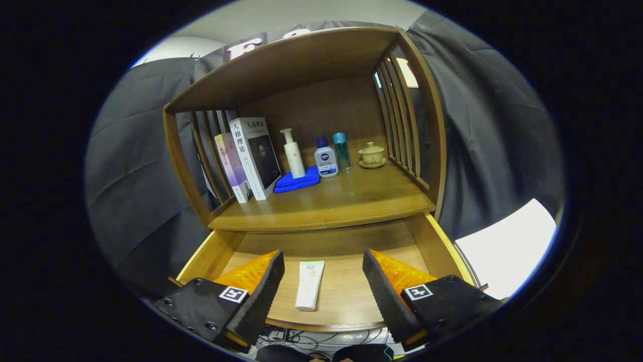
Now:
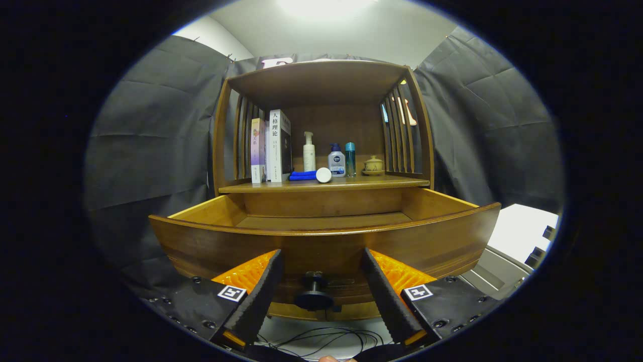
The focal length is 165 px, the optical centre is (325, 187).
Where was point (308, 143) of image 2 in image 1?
[289, 141]
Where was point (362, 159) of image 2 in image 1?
[359, 146]
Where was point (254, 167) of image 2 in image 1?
[235, 188]
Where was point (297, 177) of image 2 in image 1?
[282, 188]
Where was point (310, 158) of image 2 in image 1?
[294, 160]
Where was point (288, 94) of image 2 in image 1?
[246, 89]
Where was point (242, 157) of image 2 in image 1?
[220, 179]
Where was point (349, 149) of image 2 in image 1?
[339, 141]
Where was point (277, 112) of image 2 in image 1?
[237, 122]
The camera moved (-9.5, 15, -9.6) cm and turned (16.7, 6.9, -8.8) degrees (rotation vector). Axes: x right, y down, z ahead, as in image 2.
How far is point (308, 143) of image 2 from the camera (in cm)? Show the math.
Same point in image 1: (289, 141)
Lens distortion: too large to triangulate
Estimated depth ≈ 58.9 cm
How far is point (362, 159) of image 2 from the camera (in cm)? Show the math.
Same point in image 1: (359, 146)
Lens distortion: too large to triangulate
Estimated depth ≈ 67.6 cm
